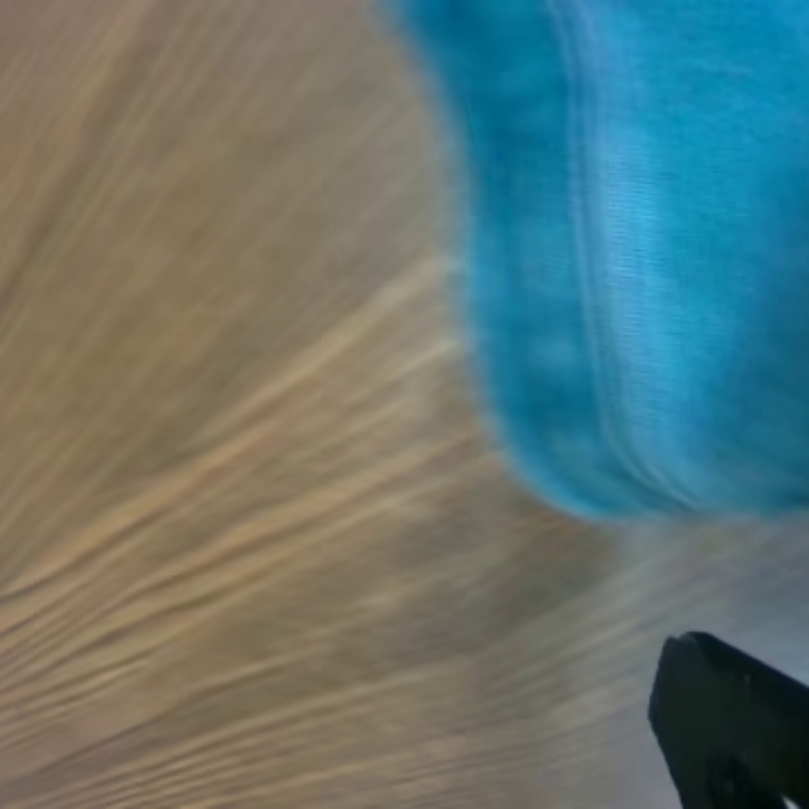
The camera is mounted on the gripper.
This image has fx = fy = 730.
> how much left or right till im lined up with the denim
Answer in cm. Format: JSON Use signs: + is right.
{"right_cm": 8.6}
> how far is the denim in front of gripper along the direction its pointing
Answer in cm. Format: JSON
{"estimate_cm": 7.0}
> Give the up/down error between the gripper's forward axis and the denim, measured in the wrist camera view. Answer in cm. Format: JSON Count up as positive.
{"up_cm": 3.3}
